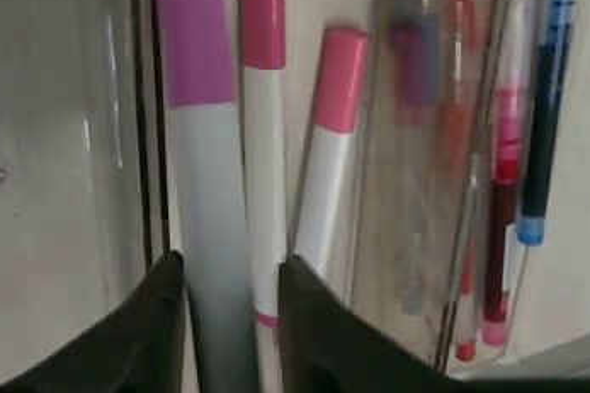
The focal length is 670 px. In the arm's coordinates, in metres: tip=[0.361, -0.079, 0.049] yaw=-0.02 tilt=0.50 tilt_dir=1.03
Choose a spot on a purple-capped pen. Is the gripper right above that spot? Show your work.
Purple-capped pen: at (201, 148)
Going straight down, the gripper lands at: (230, 270)
Gap right in the image ≈ -0.010 m
Gap up in the image ≈ 0.037 m
Image right, in the arm's axes = (cos(yaw), sin(yaw)) = (cos(-0.02), sin(-0.02)) = (1.000, -0.020)
Image up, in the arm's axes = (-sin(yaw), cos(yaw)) = (0.020, 1.000)
Move = gap right × image right + gap up × image up = -0.010 × (1.000, -0.020) + 0.037 × (0.020, 1.000) = (-0.009, 0.037) m
Target = tip + move = (0.361, -0.079) + (-0.009, 0.037) = (0.352, -0.042) m
Distance to move = √((-0.009)² + 0.037²) = 0.038 m
Lined up (within 0.02 m)? 0.038 ≥ 0.02, so no
